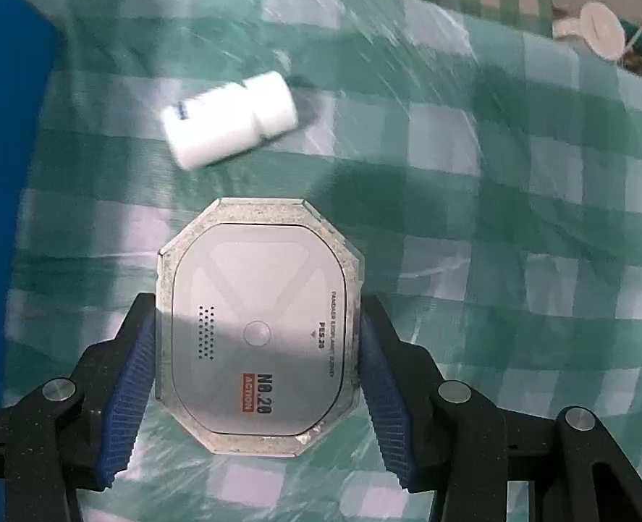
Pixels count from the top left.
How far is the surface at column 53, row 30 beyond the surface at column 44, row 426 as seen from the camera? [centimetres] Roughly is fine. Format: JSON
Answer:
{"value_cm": 10}
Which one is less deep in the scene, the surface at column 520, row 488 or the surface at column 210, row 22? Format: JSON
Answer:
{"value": "surface at column 210, row 22"}
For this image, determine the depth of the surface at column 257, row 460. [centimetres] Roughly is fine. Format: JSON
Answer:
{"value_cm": 20}
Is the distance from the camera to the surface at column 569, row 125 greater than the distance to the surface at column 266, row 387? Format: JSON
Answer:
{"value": true}
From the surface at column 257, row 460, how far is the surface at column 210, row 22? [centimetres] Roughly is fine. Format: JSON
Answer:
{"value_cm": 21}
